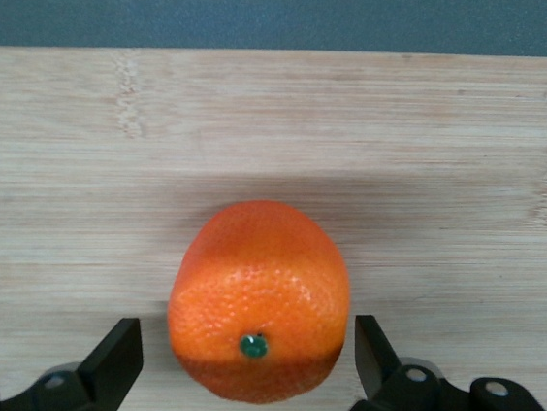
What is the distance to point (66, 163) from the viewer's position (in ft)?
0.514

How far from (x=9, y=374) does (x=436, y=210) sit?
0.219 metres

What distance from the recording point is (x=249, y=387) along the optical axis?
123mm

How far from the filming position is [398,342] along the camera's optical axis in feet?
0.604

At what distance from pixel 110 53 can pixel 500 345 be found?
22.3cm

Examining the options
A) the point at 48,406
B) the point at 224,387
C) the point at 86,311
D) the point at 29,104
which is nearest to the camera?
the point at 48,406

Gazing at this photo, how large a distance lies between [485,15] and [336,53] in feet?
0.223

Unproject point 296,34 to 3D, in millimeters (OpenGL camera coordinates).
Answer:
(10, 72, -156)

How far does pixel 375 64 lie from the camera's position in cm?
14.9

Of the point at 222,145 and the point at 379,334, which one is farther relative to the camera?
the point at 222,145

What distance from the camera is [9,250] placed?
16.7 cm

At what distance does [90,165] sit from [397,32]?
141mm

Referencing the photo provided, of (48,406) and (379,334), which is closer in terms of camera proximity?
(48,406)

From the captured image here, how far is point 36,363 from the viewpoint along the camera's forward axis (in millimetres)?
184

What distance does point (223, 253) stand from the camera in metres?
0.121

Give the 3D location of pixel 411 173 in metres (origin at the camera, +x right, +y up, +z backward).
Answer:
(0.059, 0.014, -0.161)

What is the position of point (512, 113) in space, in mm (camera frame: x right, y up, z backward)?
(100, 38, -155)

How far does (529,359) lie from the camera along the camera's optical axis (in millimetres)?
189

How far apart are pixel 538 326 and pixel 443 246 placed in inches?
2.69

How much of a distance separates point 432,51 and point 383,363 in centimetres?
12.7

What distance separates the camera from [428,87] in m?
0.152

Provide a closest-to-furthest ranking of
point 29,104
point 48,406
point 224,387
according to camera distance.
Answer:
point 48,406 → point 224,387 → point 29,104
